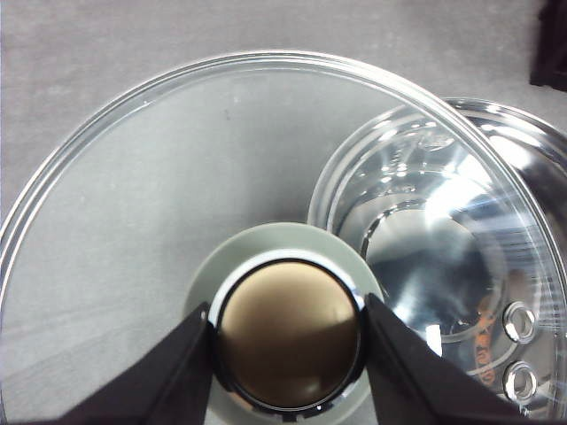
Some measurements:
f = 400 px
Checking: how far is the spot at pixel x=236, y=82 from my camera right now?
51.6 centimeters
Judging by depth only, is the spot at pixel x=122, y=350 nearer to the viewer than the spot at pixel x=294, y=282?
No
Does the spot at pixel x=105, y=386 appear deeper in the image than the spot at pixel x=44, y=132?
No
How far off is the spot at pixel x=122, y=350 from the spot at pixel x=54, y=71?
37.5 centimeters
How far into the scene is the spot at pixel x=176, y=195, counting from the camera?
46.3 centimeters
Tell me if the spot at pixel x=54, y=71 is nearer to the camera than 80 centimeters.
Yes
